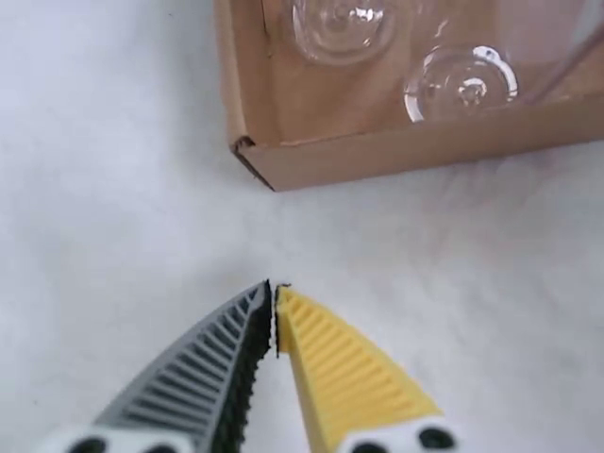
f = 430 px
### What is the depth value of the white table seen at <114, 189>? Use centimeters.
About 16.4 cm

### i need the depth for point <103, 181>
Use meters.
About 0.165 m

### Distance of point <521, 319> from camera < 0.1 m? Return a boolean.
False

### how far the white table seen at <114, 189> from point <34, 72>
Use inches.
About 2.6 in

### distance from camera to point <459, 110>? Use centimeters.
About 14.8 cm

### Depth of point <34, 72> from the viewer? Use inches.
About 7.0 in

